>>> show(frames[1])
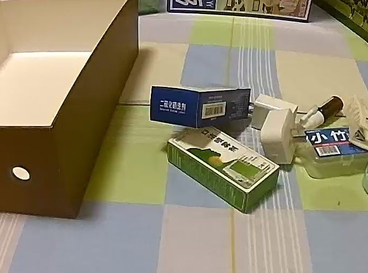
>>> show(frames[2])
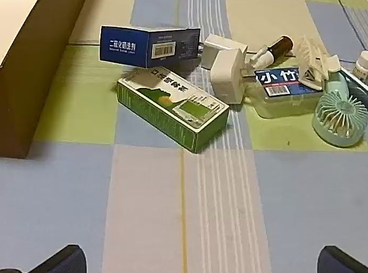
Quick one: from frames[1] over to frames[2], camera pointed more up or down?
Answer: Down.
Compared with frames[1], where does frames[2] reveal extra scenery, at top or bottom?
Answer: Bottom.
